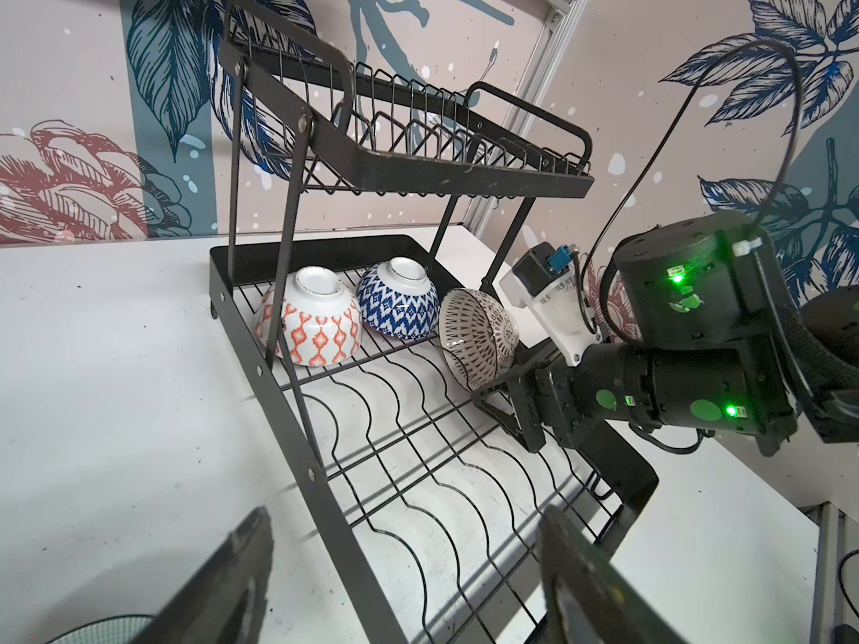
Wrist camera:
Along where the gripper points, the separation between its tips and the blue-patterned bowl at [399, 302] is 0.312 m.
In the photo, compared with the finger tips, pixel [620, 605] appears lower.
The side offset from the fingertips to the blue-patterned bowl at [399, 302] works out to 0.003 m left.
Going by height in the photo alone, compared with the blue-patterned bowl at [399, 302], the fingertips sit lower.
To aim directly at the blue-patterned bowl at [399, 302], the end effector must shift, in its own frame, down.
